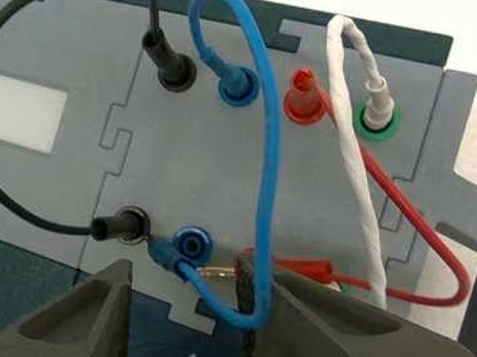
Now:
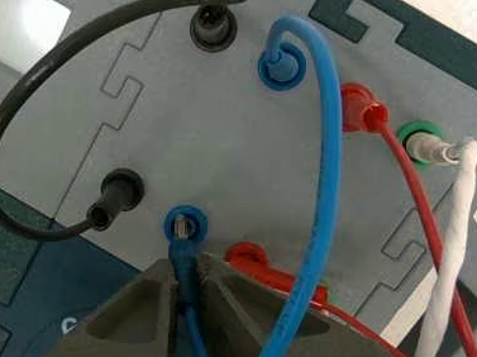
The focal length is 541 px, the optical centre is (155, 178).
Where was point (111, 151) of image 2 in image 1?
[117, 194]
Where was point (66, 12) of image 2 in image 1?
[63, 94]
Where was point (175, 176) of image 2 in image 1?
[174, 204]
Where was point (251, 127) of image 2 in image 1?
[227, 143]
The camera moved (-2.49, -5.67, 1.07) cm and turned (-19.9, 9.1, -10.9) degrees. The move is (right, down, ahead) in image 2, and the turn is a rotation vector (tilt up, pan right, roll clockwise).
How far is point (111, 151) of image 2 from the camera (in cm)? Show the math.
In image 1: (117, 194)
Lens distortion: small
Corrected for the turn = (117, 194) rotated by (19.9, -9.1, 10.9) degrees = (40, -18)
Parallax in y = -18 - 151 = -169 px
Pixels from centre = -18 - 178 = -196 px
Depth = (focal length * move down - pixels from centre * move ahead) / parallax = (541 * (-5.67) - (-196) * 1.07) / (-169) = (-3067.47 - (-209.72)) / (-169) = -2857.75 / (-169) = 16.9 cm
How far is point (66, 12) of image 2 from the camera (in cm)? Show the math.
In image 1: (63, 94)
Lens distortion: small
Corrected for the turn = (63, 94) rotated by (19.9, -9.1, 10.9) degrees = (-7, -156)
Parallax in y = -156 - 12 = -168 px
Pixels from centre = -156 - 178 = -334 px
Depth = (focal length * move down - pixels from centre * move ahead) / parallax = (541 * (-5.67) - (-334) * 1.07) / (-168) = (-3067.47 - (-357.38)) / (-168) = -2710.09 / (-168) = 16.1 cm
